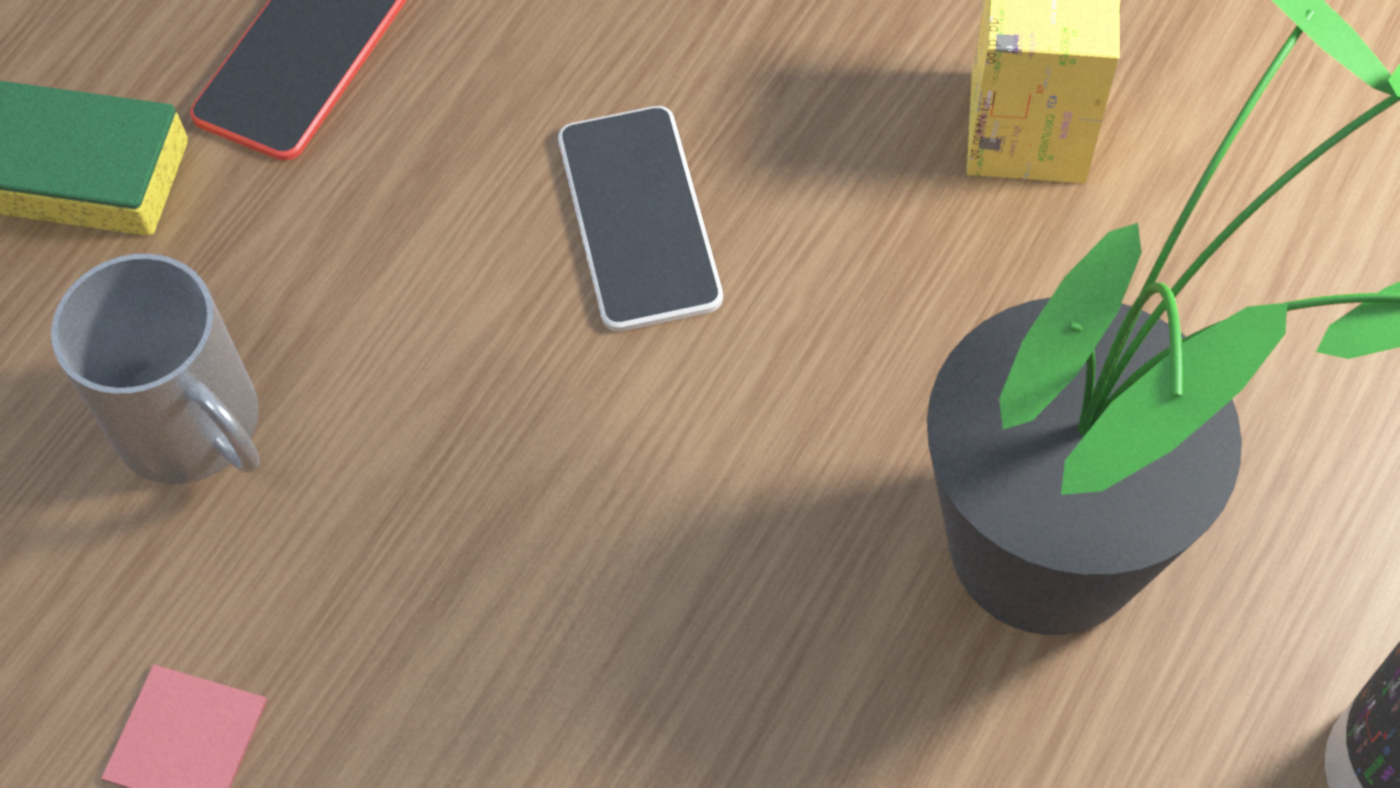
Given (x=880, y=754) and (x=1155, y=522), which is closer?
(x=1155, y=522)

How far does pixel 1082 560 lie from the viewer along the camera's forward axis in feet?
2.96

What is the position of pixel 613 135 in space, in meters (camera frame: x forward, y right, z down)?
(1.174, -0.051, -0.153)

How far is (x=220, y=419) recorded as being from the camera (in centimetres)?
100.1

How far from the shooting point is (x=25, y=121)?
1.16 metres

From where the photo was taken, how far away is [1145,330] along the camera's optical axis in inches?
34.24

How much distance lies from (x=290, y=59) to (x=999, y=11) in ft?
1.42

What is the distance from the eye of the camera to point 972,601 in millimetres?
1038

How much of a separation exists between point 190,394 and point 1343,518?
1.989 feet

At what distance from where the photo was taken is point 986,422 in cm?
93.8

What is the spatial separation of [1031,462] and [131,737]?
0.47 metres

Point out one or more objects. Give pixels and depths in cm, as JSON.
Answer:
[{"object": "box", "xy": [1041, 87], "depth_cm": 108.3}, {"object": "phone", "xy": [639, 219], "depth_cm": 114.5}]

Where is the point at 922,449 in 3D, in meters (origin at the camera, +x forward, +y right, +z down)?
(1.080, 0.121, 0.030)

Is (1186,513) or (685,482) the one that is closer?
(1186,513)

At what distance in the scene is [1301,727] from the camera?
3.286ft

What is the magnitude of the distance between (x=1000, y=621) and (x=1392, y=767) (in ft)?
0.69

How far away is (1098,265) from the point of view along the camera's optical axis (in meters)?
0.85

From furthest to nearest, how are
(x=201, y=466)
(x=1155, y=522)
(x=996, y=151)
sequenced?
(x=996, y=151), (x=201, y=466), (x=1155, y=522)
